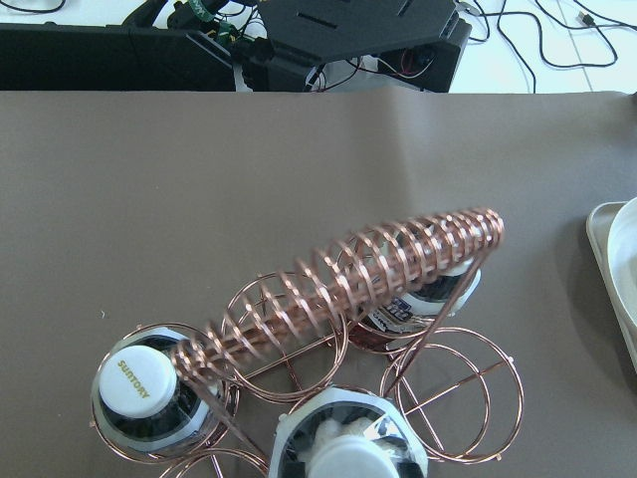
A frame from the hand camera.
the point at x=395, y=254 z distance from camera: 21.1 cm
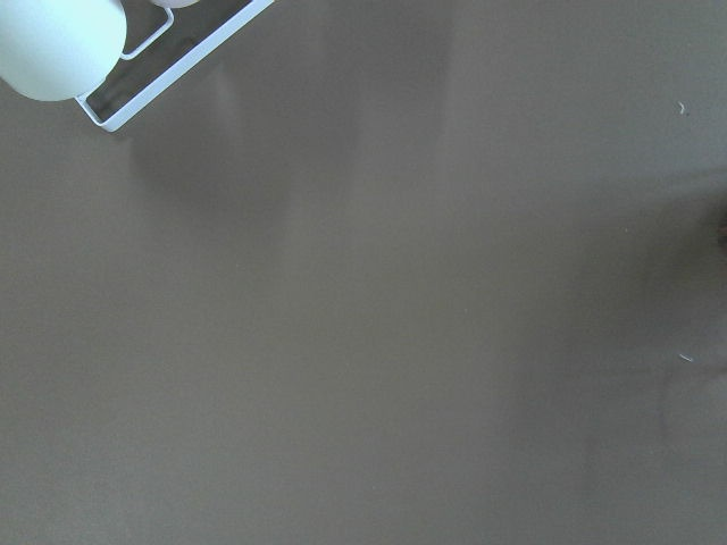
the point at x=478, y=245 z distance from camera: 35.2 cm
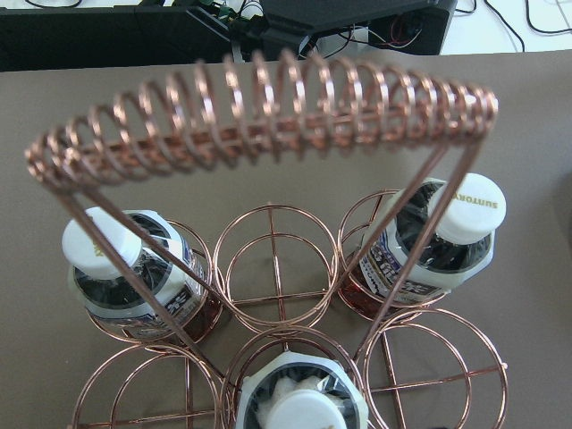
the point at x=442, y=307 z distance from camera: 38.4 cm
